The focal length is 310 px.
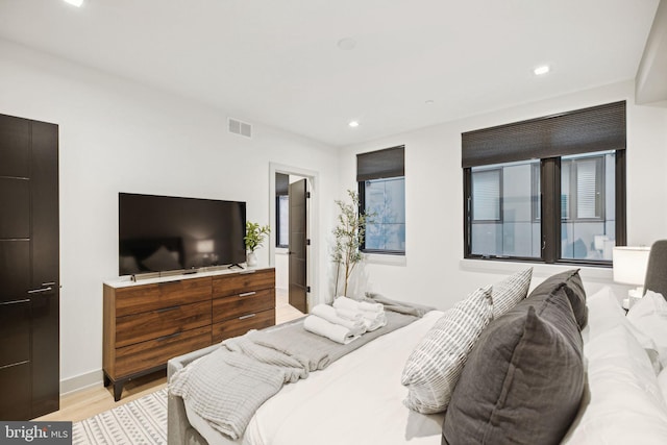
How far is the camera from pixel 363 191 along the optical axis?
16.4 ft

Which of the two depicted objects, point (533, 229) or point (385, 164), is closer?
point (533, 229)

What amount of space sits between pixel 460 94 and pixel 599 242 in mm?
2056

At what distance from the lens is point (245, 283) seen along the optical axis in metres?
3.30

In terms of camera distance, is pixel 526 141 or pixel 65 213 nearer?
pixel 65 213

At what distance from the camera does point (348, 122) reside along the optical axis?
3.96 m

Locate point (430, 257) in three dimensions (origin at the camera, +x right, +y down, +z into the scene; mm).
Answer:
(1289, 469, 4062)

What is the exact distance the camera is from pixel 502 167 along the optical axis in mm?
3680

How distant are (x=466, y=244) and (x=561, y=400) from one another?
10.9ft

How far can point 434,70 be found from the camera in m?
2.65

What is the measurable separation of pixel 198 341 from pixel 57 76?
2.50 metres

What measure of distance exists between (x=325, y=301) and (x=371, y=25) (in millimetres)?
3787

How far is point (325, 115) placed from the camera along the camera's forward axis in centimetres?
370

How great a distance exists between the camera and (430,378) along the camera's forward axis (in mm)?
988

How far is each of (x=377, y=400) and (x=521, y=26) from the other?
2.46 meters

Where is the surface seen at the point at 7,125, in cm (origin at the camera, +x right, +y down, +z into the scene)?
(-228, -68, 215)

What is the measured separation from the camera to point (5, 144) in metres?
2.13

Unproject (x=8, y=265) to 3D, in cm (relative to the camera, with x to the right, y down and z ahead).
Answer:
(-225, 30, 213)

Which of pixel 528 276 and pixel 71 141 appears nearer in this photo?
pixel 528 276

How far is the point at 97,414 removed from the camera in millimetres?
2254

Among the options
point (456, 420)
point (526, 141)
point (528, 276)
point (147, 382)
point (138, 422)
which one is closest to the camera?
point (456, 420)

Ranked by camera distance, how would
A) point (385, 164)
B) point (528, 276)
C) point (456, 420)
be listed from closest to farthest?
point (456, 420)
point (528, 276)
point (385, 164)

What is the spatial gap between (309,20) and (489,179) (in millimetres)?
2842
